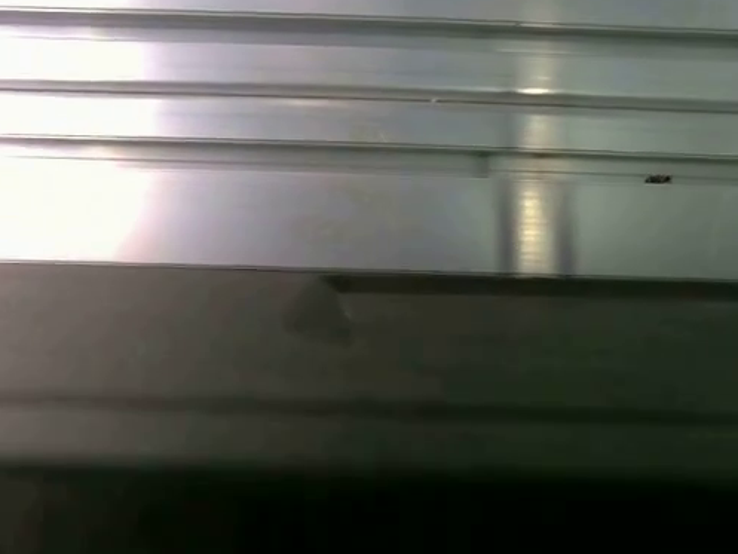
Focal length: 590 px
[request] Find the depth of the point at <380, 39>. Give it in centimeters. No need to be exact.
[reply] 19cm
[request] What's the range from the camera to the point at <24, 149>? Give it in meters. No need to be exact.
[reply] 0.19m
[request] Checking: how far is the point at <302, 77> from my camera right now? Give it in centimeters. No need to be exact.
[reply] 19cm
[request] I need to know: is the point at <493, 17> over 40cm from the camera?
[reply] no
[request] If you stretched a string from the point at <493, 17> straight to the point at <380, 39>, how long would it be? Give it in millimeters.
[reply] 36mm
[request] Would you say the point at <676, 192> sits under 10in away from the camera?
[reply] yes
